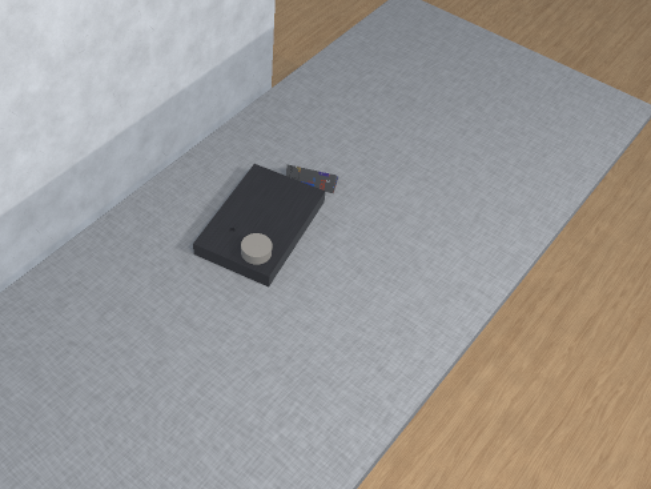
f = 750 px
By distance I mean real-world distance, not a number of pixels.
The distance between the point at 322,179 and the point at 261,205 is 10.6 cm.
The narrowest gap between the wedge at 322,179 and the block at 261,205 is 0.8 cm.
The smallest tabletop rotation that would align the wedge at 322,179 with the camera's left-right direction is 13 deg.
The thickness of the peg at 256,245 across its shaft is 4.2 cm.
